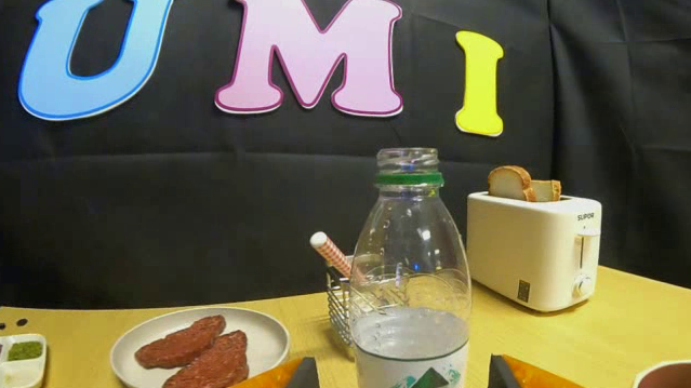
From where the picture was taken, the spot at pixel (632, 42) is about 725 mm away.
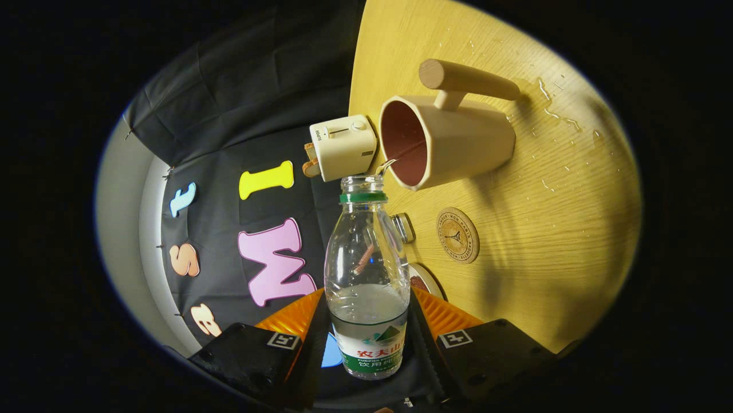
From where the picture was taken, the round wooden coaster located at (457, 235) is about 252 mm away.
